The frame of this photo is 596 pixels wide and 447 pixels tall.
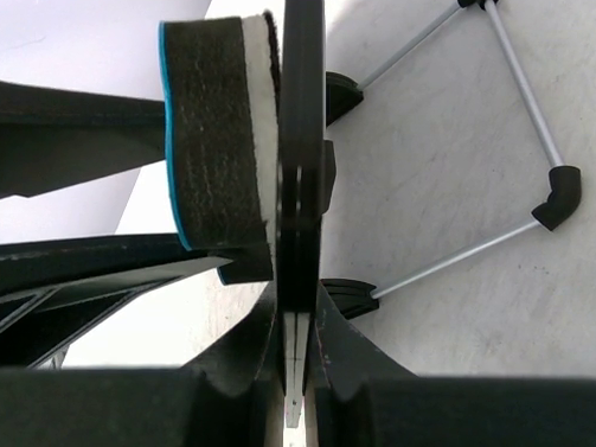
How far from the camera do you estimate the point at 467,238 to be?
0.695ft

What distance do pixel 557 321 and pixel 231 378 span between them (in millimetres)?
146

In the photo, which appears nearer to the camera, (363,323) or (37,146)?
(37,146)

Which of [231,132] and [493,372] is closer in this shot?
[231,132]

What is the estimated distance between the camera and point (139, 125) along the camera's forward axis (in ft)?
0.35

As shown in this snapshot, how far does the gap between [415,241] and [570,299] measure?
0.08 metres

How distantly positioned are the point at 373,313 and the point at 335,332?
0.498ft

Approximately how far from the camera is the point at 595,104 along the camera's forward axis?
0.617ft

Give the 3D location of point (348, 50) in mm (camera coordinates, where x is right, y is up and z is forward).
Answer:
(39, 131, 354)

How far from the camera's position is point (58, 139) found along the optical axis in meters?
0.11

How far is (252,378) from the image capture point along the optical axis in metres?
0.07

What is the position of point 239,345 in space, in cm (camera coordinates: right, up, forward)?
(-1.1, -2.4, 8.9)

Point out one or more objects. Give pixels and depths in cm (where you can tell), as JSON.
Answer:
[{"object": "table", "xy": [582, 337], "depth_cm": 16.2}, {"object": "wire stand", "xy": [523, 87]}]

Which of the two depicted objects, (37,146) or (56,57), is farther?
(56,57)

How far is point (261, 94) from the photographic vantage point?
0.08 metres

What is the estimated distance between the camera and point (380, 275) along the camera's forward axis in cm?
24.7

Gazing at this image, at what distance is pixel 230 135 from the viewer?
81 mm

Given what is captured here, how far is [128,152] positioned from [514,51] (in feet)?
0.65
